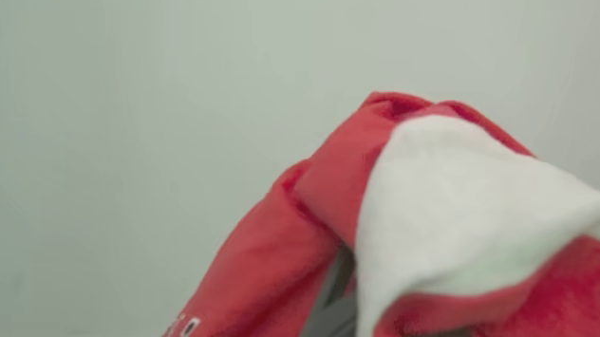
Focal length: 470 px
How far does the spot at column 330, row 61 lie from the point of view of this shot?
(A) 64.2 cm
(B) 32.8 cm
(A)
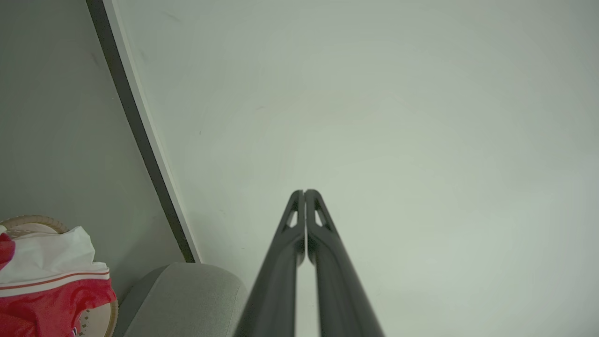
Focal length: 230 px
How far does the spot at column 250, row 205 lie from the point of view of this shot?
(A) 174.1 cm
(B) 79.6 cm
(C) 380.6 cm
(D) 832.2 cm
(B)
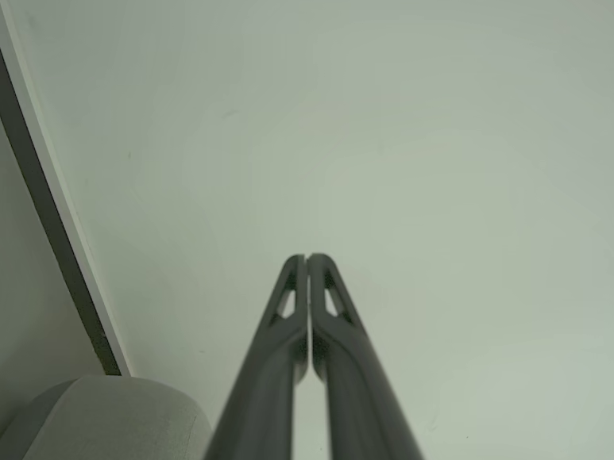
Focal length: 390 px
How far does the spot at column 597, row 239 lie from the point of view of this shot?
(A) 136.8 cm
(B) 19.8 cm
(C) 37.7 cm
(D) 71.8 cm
(D)
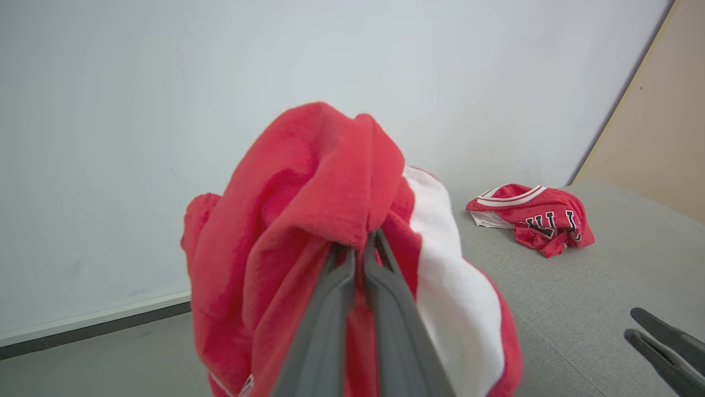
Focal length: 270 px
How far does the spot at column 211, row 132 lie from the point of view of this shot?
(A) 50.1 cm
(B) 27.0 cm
(A)
